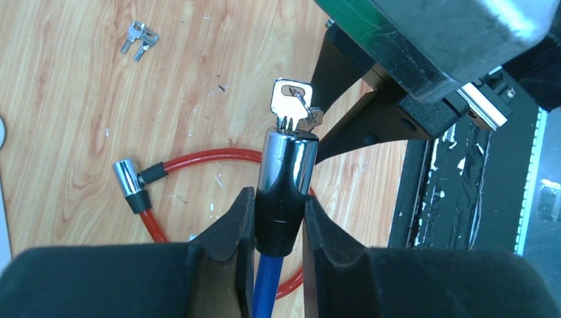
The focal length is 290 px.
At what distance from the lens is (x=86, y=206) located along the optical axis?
0.33 m

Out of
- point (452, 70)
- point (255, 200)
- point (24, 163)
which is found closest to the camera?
point (452, 70)

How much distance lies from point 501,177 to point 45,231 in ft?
1.77

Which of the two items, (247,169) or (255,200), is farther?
(247,169)

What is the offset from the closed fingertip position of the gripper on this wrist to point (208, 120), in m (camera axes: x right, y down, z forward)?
(-0.091, -0.067, 0.188)

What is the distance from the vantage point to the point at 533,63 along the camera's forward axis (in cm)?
5.4

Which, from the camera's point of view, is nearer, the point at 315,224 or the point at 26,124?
the point at 315,224

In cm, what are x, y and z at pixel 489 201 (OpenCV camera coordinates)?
(24.3, 4.7, 33.7)

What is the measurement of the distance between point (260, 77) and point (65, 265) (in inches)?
12.90

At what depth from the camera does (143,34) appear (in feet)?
1.10

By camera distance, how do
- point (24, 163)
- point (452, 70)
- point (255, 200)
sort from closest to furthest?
point (452, 70) → point (255, 200) → point (24, 163)

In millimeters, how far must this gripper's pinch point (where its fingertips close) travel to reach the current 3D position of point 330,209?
197

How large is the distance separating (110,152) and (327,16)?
305mm

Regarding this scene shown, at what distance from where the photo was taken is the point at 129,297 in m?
0.03

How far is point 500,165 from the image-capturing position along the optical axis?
0.34 m

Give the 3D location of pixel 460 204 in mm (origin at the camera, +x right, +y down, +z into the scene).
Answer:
(209, 51, 338)

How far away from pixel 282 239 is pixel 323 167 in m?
0.21

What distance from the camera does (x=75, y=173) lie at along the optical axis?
1.081ft

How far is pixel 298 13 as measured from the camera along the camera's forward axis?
1.137 ft

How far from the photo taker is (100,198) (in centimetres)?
32.9

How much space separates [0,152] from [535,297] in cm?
46.7

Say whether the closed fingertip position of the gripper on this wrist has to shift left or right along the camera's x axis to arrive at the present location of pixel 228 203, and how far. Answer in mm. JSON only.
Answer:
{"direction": "left", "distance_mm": 66}

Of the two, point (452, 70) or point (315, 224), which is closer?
point (452, 70)

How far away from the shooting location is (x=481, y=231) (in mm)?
335

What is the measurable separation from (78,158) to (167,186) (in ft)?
0.36

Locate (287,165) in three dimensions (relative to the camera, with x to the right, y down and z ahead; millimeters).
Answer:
(1, 2, 122)

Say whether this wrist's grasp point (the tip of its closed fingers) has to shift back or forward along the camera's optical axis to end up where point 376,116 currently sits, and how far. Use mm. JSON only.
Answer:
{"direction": "back", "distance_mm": 22}
